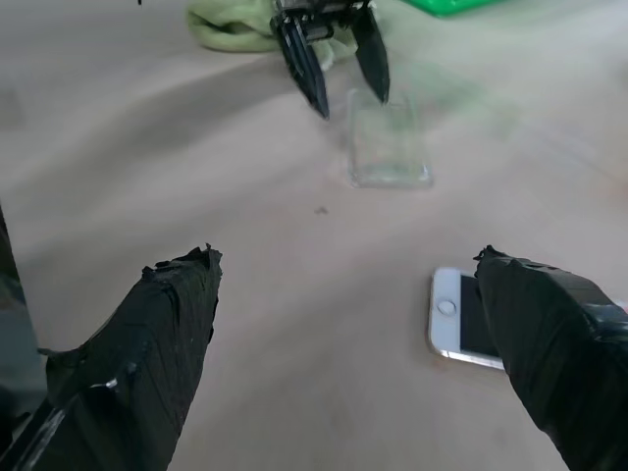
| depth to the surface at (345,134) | 12 inches |
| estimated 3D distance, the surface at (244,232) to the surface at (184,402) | 6 inches |
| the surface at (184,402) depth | 3 inches |
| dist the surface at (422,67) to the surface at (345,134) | 5 inches |
